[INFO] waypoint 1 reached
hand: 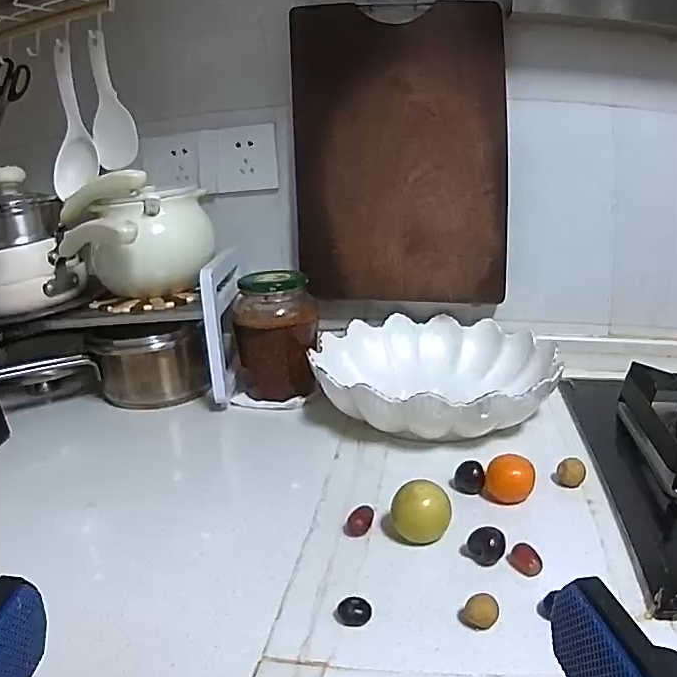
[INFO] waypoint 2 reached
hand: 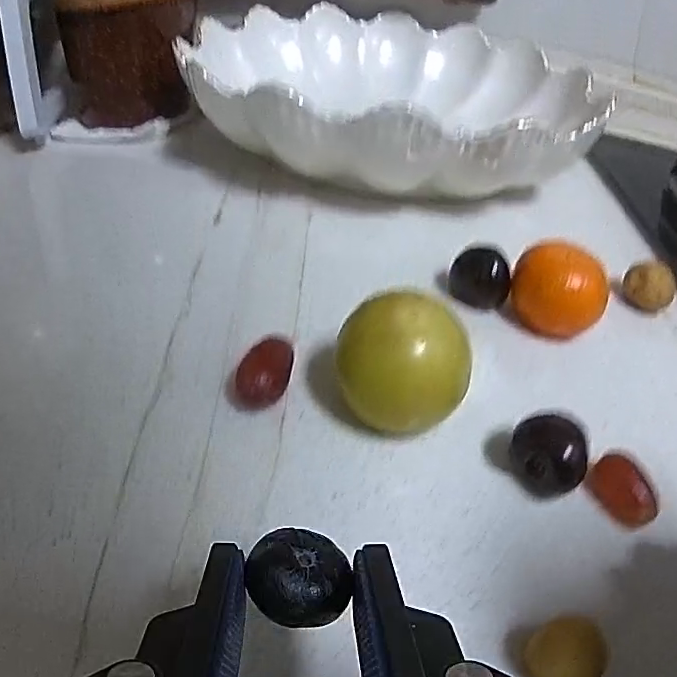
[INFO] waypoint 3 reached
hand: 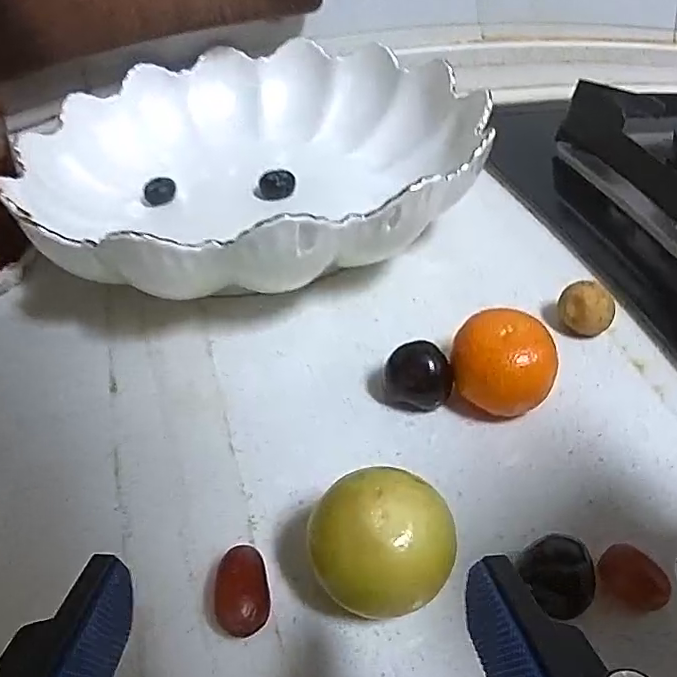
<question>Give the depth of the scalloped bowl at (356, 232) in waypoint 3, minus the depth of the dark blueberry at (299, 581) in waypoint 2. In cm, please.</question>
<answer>13.2 cm</answer>
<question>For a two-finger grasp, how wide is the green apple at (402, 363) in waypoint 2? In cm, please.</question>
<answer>4.6 cm</answer>
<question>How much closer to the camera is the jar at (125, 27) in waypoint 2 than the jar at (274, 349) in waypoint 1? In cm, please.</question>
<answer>36.6 cm</answer>
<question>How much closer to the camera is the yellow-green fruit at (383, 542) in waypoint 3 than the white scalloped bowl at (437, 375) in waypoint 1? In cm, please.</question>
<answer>58.6 cm</answer>
